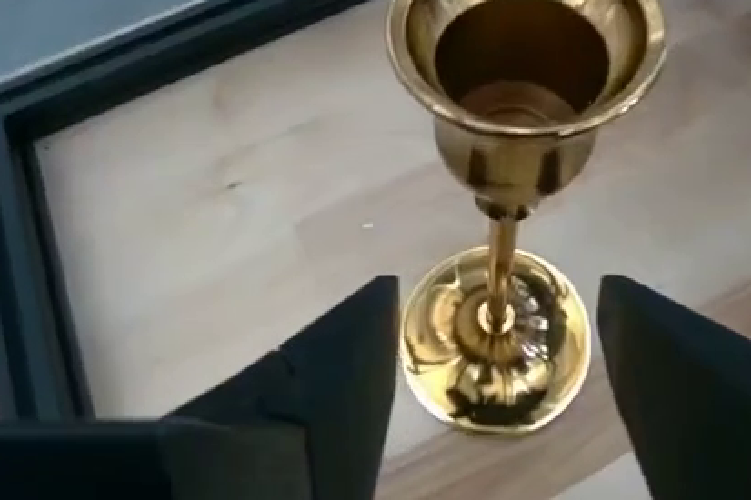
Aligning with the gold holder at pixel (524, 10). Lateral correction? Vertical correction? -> Right by 1 millimeter, up by 53 millimeters.
